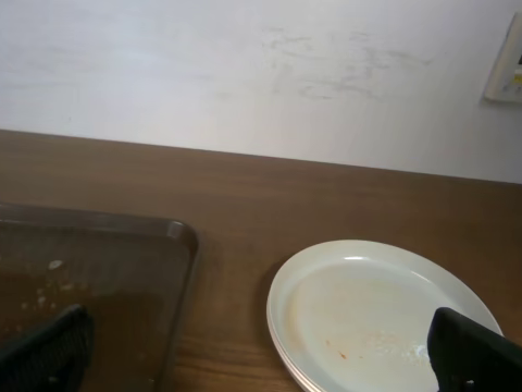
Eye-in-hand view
Give the along-axis distance from the fingertip plane to the tray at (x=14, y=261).
(A) 16.3 inches
(B) 32.5 inches
(C) 8.2 inches
C
Can you see if the tray is left of the fingertips?
(A) Yes
(B) No
A
Relative to the hand, does the plate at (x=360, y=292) fall on the left or right?
(A) left
(B) right
B
What is the remaining forward travel for the fingers to reach the plate?
(A) 14.5 inches
(B) 7.6 inches
B
